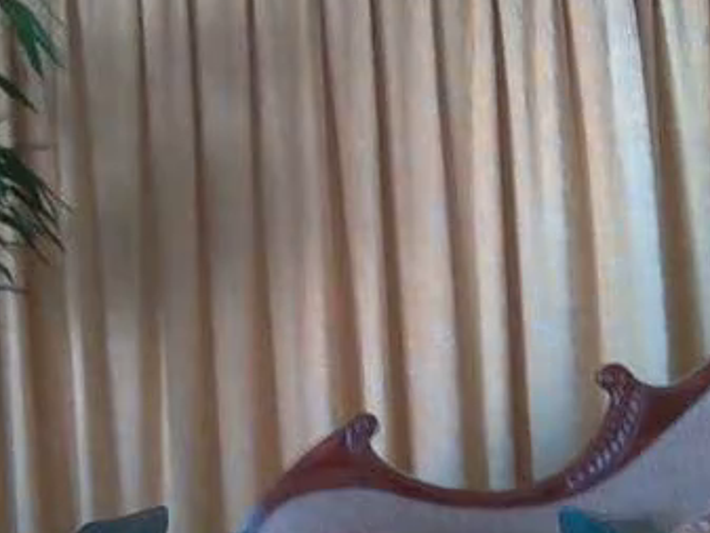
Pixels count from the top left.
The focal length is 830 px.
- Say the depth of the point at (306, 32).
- 2.46 meters
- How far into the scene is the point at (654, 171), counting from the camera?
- 2.36 meters
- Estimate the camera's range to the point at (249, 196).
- 2.44 meters
